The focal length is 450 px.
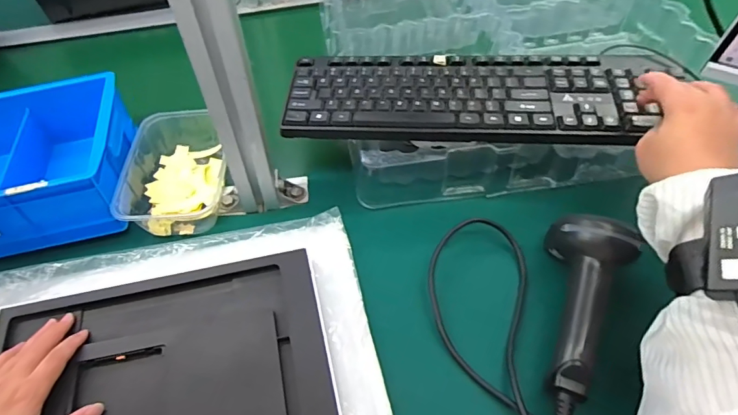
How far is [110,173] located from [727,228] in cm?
50.4

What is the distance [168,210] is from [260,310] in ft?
0.580

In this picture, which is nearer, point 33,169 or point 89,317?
point 89,317

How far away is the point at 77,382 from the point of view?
1.118ft

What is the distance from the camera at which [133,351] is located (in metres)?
0.359

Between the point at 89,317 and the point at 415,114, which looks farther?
the point at 415,114

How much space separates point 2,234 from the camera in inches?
16.72

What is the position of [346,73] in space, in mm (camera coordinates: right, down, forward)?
(-28, -148, 508)

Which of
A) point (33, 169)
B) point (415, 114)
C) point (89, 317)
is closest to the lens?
point (89, 317)

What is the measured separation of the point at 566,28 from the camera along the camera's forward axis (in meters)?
0.671

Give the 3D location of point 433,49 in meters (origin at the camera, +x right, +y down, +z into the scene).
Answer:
(0.083, -0.212, 0.636)

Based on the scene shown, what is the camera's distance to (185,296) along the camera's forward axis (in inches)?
15.54

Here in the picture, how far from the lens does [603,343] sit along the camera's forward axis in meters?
0.364

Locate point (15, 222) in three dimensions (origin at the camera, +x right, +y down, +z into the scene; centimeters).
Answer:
(-36.8, 1.5, 42.4)

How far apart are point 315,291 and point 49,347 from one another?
9.21 inches

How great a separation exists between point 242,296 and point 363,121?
8.47 inches

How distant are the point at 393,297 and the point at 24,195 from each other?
1.199ft

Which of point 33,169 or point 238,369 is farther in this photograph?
point 33,169

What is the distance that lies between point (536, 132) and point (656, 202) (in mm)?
137

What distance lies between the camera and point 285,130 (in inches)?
18.77

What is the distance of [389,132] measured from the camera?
47.3 cm

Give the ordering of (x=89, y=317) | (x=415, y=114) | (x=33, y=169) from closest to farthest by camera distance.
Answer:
(x=89, y=317) < (x=415, y=114) < (x=33, y=169)

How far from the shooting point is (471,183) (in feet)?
1.647
